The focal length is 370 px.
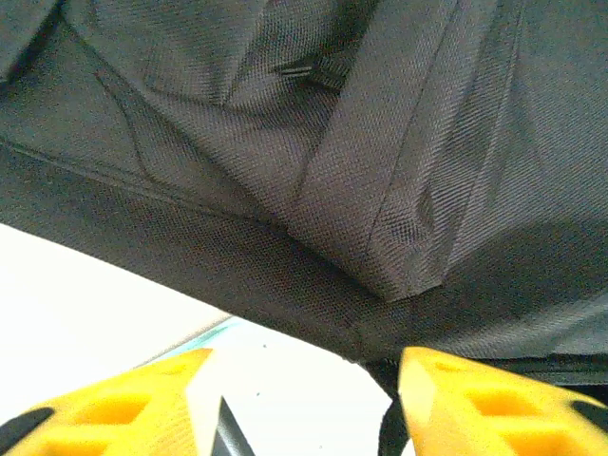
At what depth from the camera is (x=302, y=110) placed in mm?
122

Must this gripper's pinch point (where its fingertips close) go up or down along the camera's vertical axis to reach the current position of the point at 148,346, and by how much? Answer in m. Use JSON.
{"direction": "down", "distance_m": 0.040}

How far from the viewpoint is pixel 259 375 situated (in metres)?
0.217

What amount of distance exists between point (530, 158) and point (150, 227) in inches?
5.00

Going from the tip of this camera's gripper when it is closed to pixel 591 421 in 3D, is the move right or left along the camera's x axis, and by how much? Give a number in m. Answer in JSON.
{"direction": "right", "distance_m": 0.044}

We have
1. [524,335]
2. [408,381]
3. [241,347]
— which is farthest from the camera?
[241,347]

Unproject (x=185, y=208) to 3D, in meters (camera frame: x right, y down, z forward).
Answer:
(-0.040, -0.006, 0.124)

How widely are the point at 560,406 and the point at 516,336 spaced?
0.051m

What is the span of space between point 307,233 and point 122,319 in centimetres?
17.4

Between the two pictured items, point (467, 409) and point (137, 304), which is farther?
point (137, 304)

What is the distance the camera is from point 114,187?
0.127 meters

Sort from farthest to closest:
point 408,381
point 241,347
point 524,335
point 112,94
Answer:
point 241,347, point 112,94, point 524,335, point 408,381

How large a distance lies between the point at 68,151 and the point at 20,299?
15.7cm

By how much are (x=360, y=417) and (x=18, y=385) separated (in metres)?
0.213

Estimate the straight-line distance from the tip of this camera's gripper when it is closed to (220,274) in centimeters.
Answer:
4.2

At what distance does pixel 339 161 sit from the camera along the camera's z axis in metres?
0.109

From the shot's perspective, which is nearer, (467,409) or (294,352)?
(467,409)

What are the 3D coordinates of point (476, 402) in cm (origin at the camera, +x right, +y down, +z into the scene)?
(3.3, 3.4, 7.2)

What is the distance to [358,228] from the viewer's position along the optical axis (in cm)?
10.7

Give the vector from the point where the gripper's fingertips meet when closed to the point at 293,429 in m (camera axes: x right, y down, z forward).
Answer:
(-0.009, 0.084, 0.123)

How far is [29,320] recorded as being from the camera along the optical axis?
23.0 centimetres

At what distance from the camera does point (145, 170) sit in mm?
126

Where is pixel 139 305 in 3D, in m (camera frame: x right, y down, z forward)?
(-0.104, 0.050, 0.233)

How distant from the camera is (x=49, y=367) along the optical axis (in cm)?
22.9

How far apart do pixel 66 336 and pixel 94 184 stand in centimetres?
15.2

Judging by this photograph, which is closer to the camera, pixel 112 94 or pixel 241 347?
pixel 112 94

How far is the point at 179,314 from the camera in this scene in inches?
9.17
